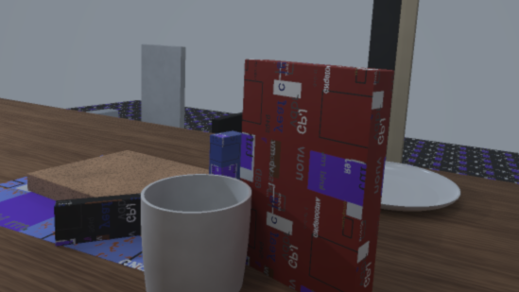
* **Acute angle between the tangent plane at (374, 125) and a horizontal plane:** 90°
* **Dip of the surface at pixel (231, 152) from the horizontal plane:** 90°
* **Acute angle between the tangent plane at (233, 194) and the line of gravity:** 1°
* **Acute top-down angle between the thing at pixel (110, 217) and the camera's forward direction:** 71°
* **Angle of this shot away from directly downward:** 76°
